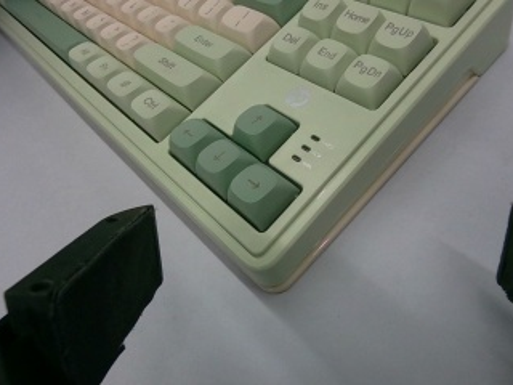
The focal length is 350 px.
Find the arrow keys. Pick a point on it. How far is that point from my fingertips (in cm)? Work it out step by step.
Where the fingertips would meet: pixel (323, 212), depth: about 11.2 cm
Arrow keys: pixel (233, 158), depth: about 11.7 cm
Ahead = object depth - fingertip depth = 11.7 - 11.2 = 0.5 cm
Right of the fingertips: about -3.0 cm
Down from the fingertips: about -1.8 cm
Distance = sqrt(ahead^2 + right^2 + down^2) = sqrt(0.5^2 + (-3.0)^2 + (-1.8)^2) = 3.5 cm
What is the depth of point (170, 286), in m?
0.13
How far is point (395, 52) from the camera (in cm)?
12.2
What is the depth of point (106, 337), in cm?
6.9
